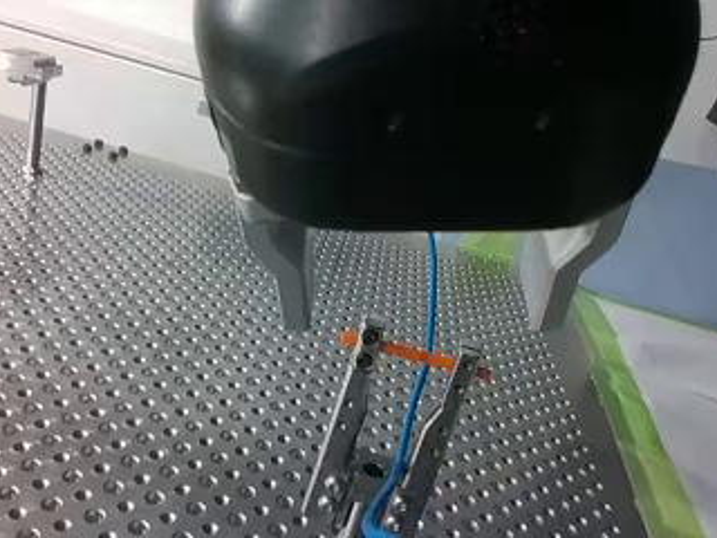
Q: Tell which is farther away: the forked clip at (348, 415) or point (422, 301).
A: point (422, 301)
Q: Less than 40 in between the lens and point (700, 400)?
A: yes
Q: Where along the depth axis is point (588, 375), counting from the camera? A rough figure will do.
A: 23 in
